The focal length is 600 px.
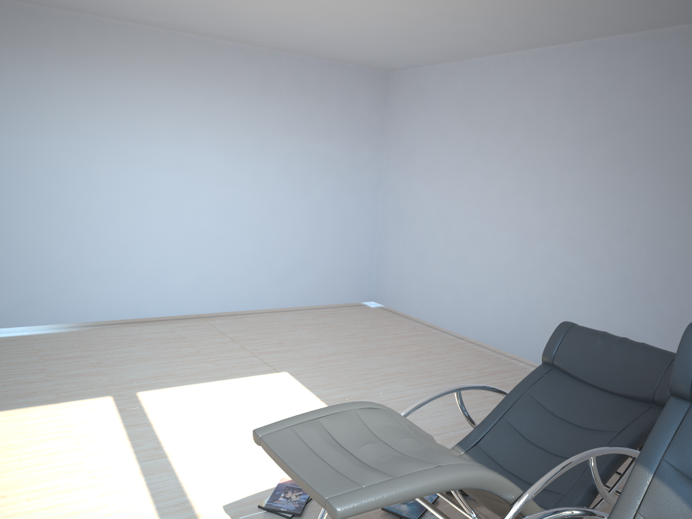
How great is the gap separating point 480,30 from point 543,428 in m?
3.48

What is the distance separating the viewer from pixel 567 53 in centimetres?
527

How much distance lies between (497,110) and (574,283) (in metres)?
1.89

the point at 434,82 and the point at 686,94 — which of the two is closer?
the point at 686,94

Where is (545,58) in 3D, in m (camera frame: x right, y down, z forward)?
(1.82, -1.83, 5.47)

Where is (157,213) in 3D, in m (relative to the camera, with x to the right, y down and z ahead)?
(-1.93, -0.46, 6.11)

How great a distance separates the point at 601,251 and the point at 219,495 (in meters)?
3.64

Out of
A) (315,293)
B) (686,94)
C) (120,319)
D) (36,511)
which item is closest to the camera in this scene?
(36,511)

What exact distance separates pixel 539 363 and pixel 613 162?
6.34 feet

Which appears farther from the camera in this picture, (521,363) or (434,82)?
(434,82)

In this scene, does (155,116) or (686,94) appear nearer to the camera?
(686,94)

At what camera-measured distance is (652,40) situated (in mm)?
4633

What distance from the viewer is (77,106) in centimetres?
555

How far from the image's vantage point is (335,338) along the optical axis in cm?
612

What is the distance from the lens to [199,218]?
20.9 ft

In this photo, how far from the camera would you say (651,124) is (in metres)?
4.66

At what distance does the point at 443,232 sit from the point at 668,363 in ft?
13.0

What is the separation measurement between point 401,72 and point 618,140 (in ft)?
10.1

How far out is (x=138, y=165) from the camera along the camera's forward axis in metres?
5.93

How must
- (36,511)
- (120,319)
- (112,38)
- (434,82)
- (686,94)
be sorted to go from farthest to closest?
1. (434,82)
2. (120,319)
3. (112,38)
4. (686,94)
5. (36,511)

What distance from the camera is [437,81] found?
263 inches

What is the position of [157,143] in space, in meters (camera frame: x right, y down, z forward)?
(-1.88, -1.16, 6.00)

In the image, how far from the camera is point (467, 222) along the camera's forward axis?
6.34 meters
